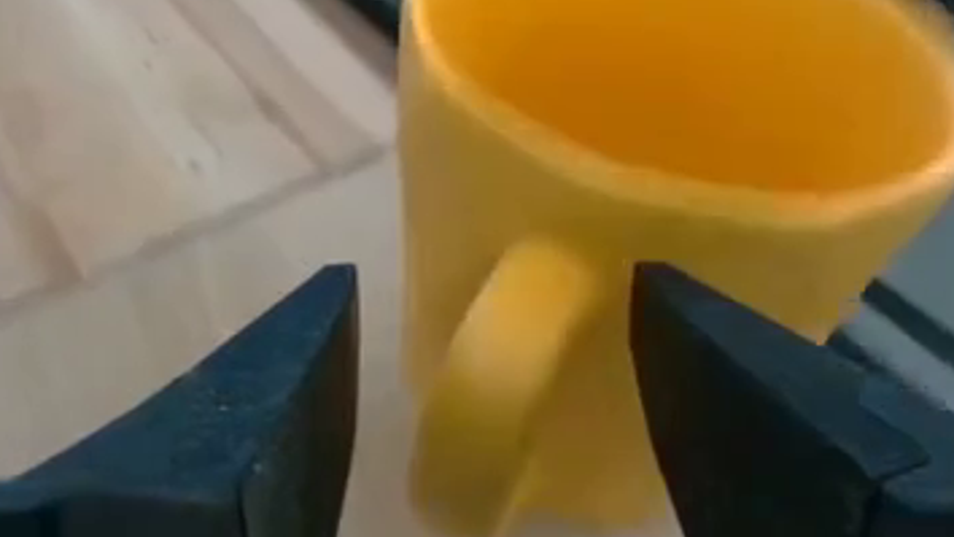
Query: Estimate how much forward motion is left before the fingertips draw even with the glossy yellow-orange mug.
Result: Approx. 7.1 cm
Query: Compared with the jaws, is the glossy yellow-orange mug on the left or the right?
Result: Right
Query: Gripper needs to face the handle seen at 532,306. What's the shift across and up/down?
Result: Right: 0.3 cm; down: 0.1 cm
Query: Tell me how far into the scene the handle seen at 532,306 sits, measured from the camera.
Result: Approx. 10.8 cm
